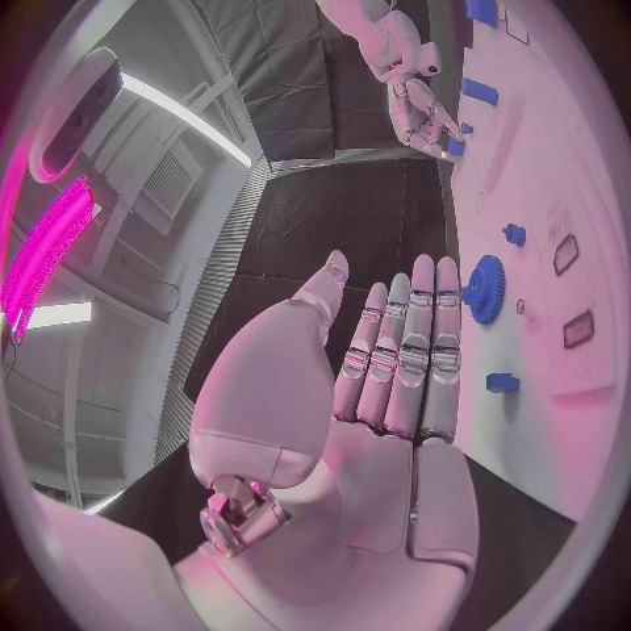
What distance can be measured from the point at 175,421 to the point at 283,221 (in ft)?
4.935

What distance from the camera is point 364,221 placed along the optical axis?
830 millimetres

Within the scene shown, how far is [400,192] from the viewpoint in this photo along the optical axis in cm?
78.7

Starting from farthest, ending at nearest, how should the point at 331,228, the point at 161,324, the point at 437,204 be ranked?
the point at 161,324 → the point at 331,228 → the point at 437,204

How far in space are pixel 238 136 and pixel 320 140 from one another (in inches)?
73.01

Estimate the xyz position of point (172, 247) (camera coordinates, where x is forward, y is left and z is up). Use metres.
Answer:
(1.560, 1.638, 0.619)

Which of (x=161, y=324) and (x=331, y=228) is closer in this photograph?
(x=331, y=228)

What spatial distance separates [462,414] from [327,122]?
1317 millimetres

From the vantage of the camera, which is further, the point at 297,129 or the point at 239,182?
the point at 239,182

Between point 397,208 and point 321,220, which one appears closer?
point 397,208

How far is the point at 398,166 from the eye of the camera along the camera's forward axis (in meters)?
0.841

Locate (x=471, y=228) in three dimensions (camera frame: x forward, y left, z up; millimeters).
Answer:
(191, -220, 102)

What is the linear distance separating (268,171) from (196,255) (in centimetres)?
97.0

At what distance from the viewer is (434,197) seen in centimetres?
69.6

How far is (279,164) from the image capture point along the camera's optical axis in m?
1.311

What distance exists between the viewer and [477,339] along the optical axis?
0.514 ft

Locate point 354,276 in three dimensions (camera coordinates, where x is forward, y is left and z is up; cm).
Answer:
(78.5, -15.9, 14.4)

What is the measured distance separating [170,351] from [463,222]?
200.8 cm

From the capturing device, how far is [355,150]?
1035mm

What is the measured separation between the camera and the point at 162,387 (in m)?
1.265

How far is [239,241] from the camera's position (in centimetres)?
128.3

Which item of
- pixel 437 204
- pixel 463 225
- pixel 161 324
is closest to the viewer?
pixel 463 225

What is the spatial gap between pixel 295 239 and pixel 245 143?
2009 millimetres
